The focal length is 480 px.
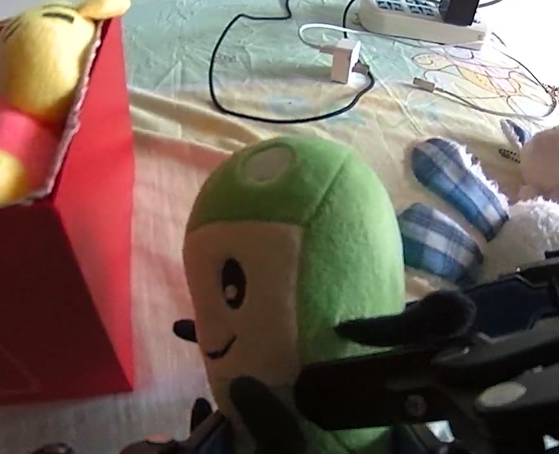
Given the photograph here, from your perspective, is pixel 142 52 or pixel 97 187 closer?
pixel 97 187

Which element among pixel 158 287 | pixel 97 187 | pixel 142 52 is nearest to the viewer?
pixel 97 187

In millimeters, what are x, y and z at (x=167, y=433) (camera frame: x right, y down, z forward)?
(-56, 98, 214)

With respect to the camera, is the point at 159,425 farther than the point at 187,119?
No

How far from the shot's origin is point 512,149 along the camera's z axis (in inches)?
16.15

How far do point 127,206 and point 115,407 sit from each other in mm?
134

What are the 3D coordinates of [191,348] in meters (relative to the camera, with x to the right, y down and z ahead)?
(-0.048, 0.064, 0.249)

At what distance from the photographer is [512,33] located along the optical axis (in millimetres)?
753

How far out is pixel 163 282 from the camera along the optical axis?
0.28m

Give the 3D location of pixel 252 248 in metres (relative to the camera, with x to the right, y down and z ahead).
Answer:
(-0.008, 0.006, 0.133)

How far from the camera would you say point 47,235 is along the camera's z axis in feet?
0.48

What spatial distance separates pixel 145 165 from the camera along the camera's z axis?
0.36m

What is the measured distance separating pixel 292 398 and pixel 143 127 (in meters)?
0.32

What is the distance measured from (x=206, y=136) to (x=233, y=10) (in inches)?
11.90

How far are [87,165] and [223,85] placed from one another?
0.29m

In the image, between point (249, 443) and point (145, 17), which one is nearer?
point (249, 443)

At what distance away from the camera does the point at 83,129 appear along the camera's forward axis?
7.12 inches

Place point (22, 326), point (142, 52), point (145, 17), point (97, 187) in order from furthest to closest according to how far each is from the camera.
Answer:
point (145, 17)
point (142, 52)
point (97, 187)
point (22, 326)

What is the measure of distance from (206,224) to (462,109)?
15.37 inches

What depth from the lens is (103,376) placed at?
0.21 m

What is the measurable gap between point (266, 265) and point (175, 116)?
30.7 centimetres

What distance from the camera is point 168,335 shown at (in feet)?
0.83

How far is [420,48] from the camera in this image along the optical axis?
553 millimetres
